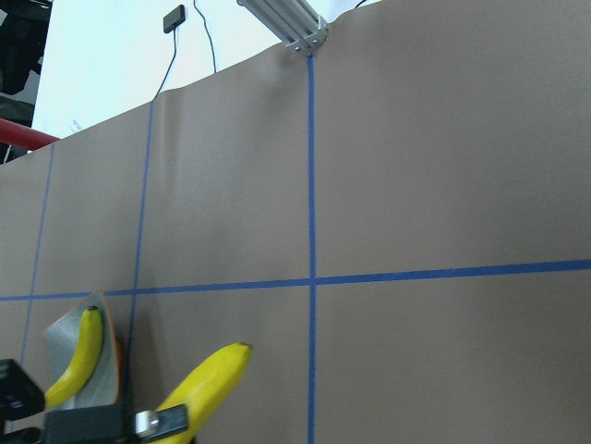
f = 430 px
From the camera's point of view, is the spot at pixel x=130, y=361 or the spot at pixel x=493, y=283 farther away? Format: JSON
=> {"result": "spot at pixel x=130, y=361"}
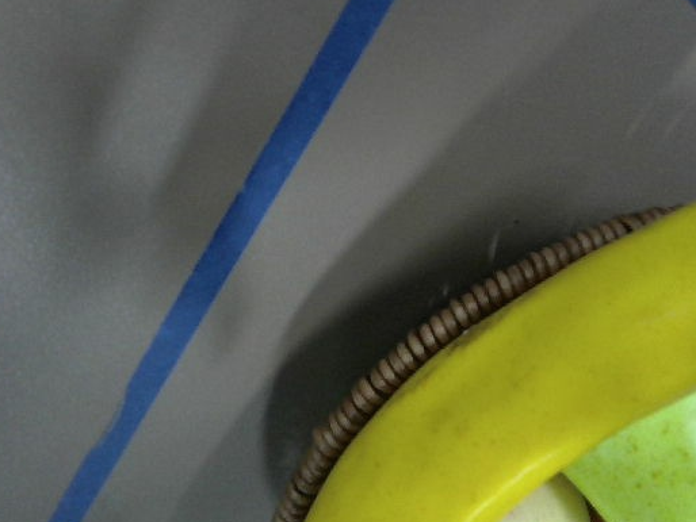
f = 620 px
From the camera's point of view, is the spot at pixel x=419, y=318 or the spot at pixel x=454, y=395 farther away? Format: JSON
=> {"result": "spot at pixel x=419, y=318"}
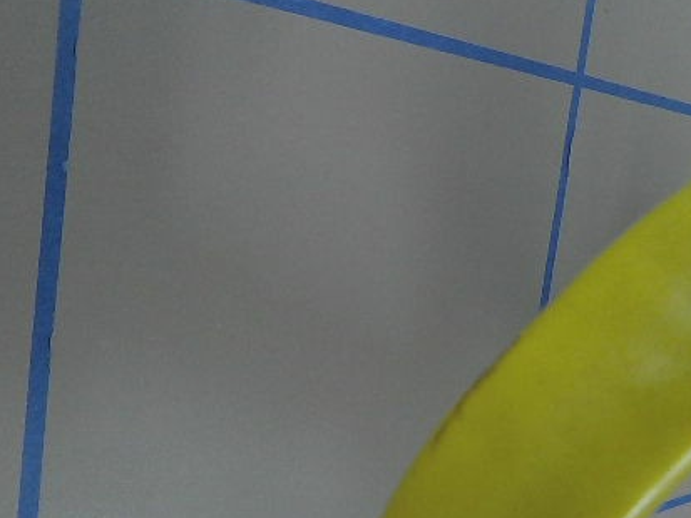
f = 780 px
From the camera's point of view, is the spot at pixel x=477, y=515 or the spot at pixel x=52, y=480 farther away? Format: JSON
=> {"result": "spot at pixel x=52, y=480"}
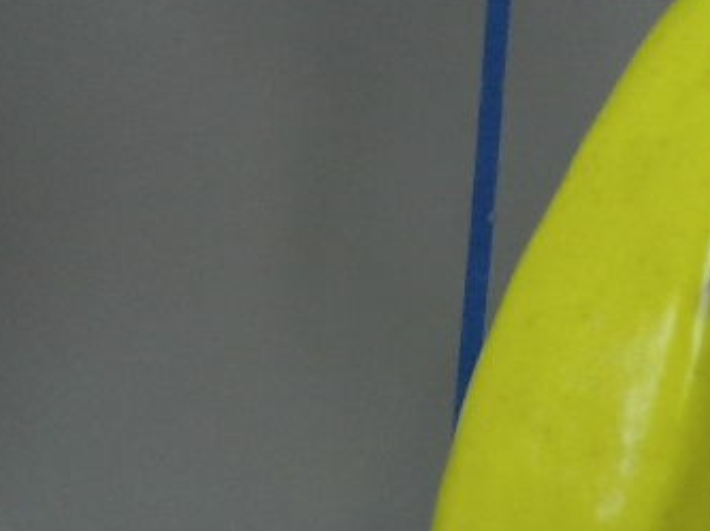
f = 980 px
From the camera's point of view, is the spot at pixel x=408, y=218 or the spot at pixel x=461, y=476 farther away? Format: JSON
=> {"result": "spot at pixel x=408, y=218"}
